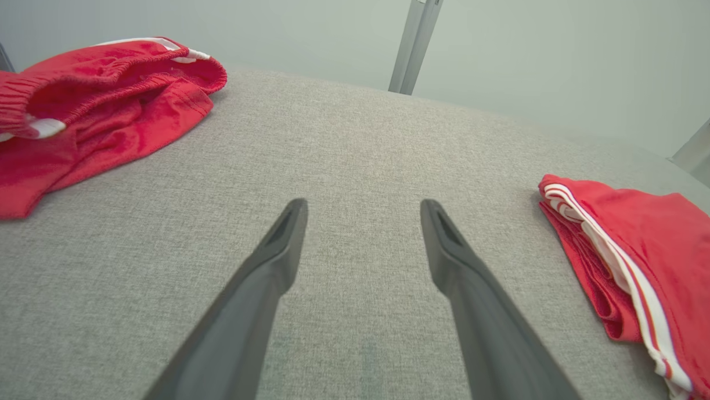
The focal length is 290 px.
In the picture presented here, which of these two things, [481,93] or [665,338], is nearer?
[665,338]

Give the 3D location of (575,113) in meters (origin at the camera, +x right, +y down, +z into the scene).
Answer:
(0.671, -0.265, 0.843)

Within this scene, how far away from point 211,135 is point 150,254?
0.119m

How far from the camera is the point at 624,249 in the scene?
20.0 centimetres

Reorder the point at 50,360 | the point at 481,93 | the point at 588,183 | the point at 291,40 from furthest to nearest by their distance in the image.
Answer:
1. the point at 481,93
2. the point at 291,40
3. the point at 588,183
4. the point at 50,360

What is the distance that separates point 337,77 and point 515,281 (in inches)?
25.71

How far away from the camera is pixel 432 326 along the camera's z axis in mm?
166

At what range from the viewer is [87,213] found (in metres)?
0.168

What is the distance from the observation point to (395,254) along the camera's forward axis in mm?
193

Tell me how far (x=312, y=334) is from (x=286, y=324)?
0.015 meters

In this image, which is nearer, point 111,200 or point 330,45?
point 111,200

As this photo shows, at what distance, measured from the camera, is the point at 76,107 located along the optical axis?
175 millimetres

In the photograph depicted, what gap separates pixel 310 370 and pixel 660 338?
0.216 metres

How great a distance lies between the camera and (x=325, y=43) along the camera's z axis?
25.84 inches

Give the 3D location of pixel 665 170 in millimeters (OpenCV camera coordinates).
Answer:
(486, -46, 422)

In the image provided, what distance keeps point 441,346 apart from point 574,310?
0.106 metres

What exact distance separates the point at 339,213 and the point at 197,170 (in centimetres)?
11.1

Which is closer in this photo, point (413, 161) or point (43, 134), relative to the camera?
point (43, 134)

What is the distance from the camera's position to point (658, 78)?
0.776 meters

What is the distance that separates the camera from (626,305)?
0.185 m

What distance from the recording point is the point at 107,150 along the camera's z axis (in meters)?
0.202

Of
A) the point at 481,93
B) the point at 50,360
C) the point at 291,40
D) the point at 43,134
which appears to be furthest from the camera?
the point at 481,93

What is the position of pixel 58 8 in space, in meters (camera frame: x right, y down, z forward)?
(-0.615, -0.397, 0.534)
